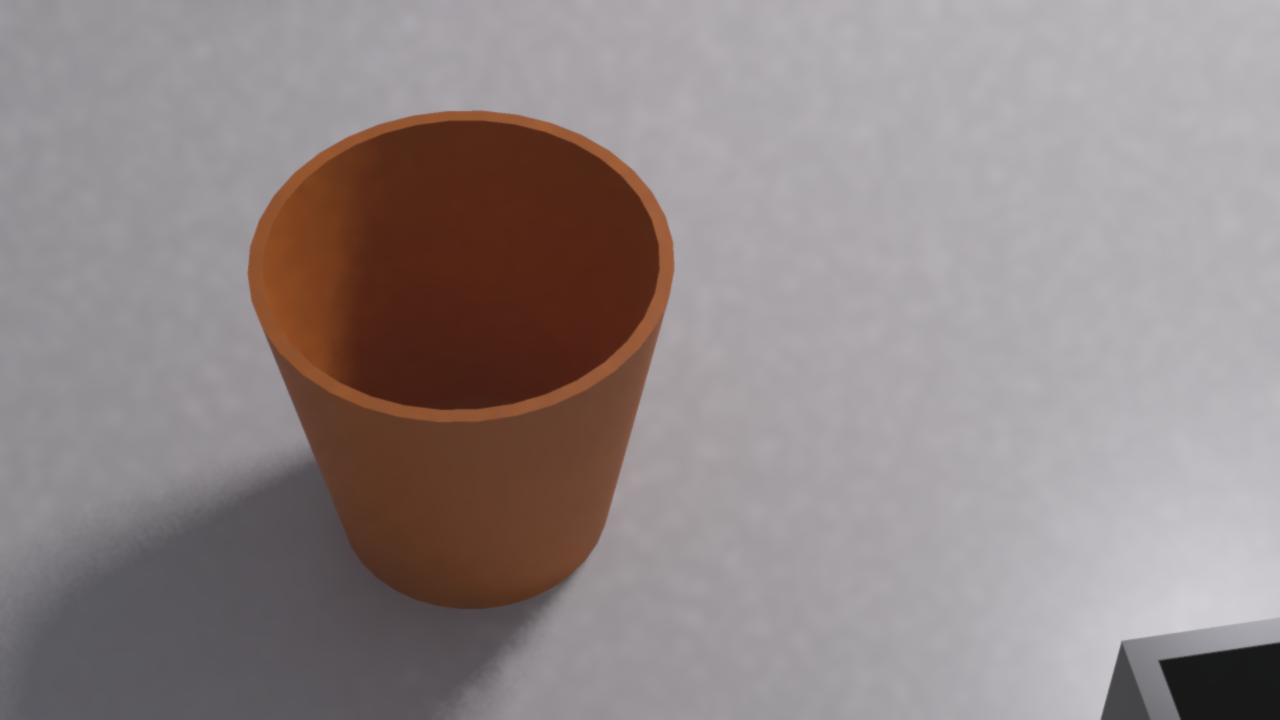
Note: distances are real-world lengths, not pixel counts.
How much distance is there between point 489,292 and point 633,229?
51 millimetres

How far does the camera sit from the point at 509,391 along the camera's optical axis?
60.0 cm

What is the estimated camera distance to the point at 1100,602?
0.571 metres

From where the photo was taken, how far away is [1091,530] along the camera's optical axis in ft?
1.915

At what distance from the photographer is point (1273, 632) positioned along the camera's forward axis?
475 mm

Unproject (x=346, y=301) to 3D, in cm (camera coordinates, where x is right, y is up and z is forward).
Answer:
(-6.4, 1.3, 56.6)

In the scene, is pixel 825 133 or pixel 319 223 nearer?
pixel 319 223

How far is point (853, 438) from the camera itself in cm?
60.0

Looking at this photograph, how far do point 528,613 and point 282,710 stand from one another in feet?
0.188

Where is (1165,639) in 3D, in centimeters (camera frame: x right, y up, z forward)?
(9.6, -5.1, 47.3)

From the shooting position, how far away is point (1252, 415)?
606mm

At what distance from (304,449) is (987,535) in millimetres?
156

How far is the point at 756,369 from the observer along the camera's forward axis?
0.614 m

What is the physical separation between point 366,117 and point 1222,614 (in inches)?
9.86

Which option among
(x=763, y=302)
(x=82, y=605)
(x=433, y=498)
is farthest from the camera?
(x=763, y=302)

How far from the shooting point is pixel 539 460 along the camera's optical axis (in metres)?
0.518

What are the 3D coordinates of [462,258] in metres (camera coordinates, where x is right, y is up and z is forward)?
(-0.039, 0.022, 0.576)

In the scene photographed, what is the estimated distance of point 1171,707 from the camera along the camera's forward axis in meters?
0.464

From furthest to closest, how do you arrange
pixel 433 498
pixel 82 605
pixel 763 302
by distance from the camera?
pixel 763 302 → pixel 82 605 → pixel 433 498

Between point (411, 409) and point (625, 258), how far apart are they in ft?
0.237

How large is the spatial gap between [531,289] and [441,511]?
0.229 feet

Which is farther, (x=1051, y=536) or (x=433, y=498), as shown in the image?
(x=1051, y=536)

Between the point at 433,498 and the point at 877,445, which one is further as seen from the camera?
the point at 877,445
